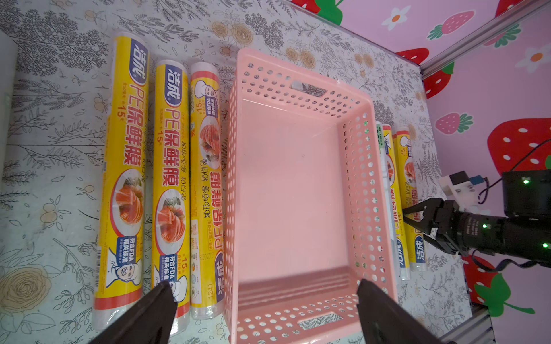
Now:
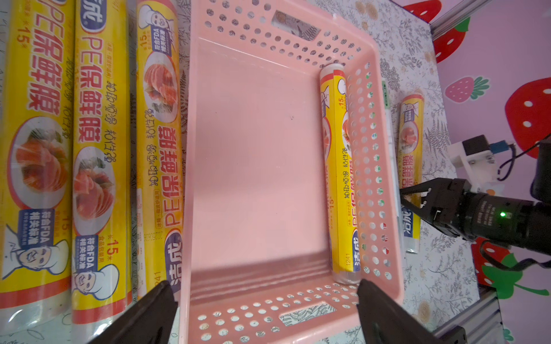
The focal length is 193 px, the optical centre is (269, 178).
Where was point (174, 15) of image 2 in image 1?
[218, 85]
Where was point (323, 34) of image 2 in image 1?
[329, 93]
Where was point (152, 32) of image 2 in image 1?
[206, 101]
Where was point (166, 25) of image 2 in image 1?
[214, 95]
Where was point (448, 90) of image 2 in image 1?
[437, 123]
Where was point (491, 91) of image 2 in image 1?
[474, 127]
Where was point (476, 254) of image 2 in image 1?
[468, 273]
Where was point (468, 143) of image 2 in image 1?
[453, 177]
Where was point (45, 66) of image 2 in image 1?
[134, 132]
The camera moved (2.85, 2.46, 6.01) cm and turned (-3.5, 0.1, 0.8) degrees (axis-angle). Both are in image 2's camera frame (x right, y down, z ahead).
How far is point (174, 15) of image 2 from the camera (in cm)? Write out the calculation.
In image 1: (218, 85)
Lens distortion: small, but non-square pixels can throw off triangulation
Depth ≈ 20.9 cm
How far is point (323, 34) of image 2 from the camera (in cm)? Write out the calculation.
In image 1: (329, 93)
Lens distortion: small, but non-square pixels can throw off triangulation
Depth ≈ 25.4 cm
